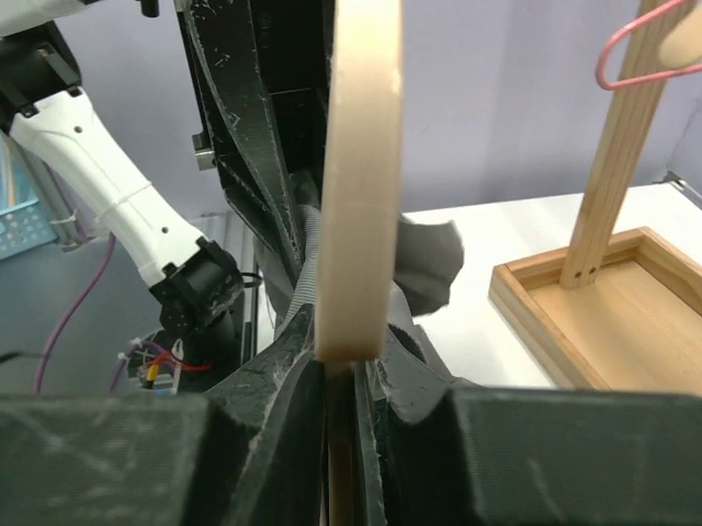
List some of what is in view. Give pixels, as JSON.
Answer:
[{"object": "hanger", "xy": [360, 175]}, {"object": "skirt", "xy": [423, 264]}]

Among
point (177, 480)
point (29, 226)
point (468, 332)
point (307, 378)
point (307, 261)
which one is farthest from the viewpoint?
point (29, 226)

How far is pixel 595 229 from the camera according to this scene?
0.564 metres

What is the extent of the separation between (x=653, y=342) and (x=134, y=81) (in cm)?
73.9

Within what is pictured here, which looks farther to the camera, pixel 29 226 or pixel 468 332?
pixel 29 226

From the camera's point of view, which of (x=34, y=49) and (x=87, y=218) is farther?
(x=87, y=218)

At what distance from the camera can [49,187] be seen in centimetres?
69.9

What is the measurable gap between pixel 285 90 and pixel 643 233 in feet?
1.999

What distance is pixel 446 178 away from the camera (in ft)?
2.636

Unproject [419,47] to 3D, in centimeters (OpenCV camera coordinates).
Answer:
(9.5, -29.8, 65.0)

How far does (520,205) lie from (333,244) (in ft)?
2.508

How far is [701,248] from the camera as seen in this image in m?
0.683

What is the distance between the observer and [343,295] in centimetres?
7.6

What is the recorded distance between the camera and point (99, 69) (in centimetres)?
62.1

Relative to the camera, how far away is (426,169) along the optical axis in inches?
30.89

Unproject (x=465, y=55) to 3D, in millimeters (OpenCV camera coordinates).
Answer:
(162, -294, 665)

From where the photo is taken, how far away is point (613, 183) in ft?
1.723

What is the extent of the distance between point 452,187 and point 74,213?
620 millimetres
